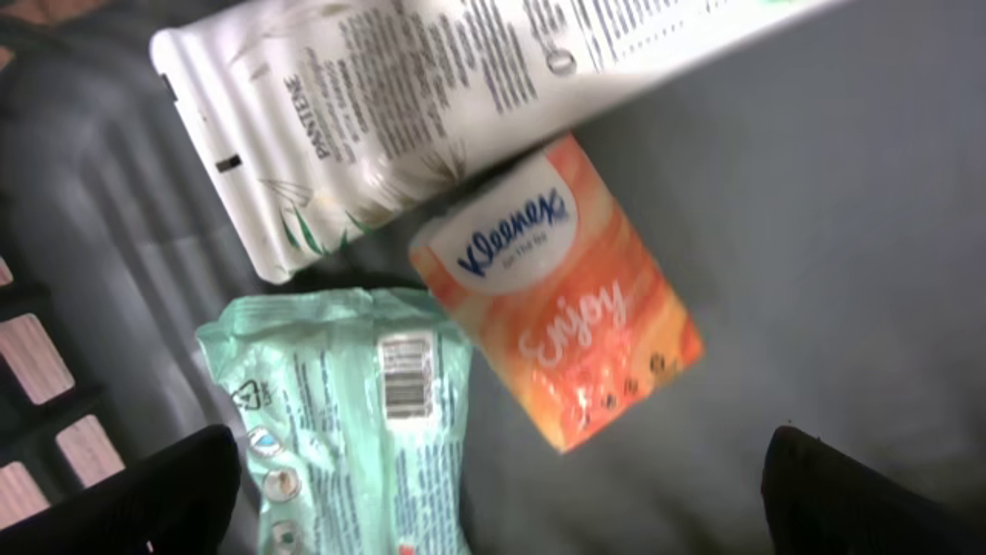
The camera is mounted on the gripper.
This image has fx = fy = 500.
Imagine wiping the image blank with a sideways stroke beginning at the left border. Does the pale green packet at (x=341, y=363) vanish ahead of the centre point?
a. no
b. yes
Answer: b. yes
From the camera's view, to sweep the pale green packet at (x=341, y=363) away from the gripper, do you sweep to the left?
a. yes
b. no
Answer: a. yes
